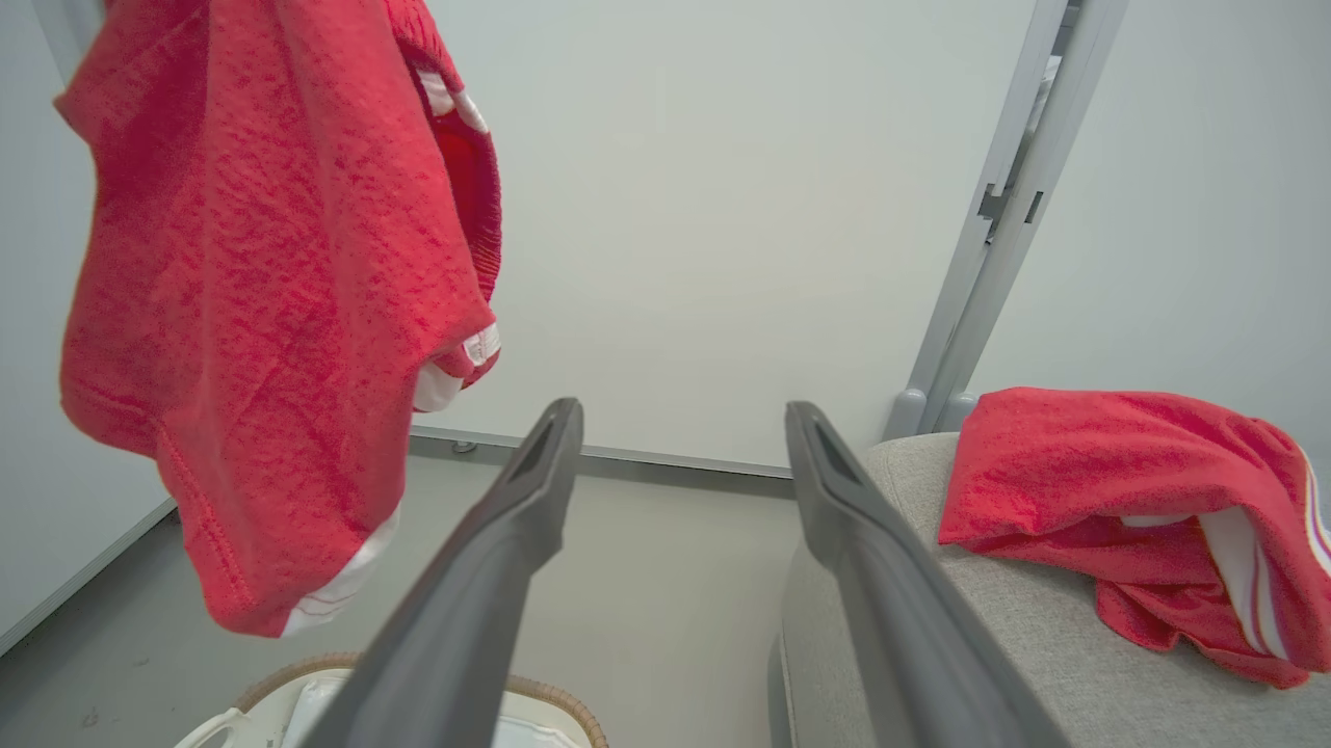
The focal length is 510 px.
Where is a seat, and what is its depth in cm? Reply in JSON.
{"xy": [1125, 694], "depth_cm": 22.2}
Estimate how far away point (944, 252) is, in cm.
59.0
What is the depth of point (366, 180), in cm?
13.4
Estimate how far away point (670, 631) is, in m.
0.606
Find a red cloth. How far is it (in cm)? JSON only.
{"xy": [1144, 489], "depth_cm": 22.9}
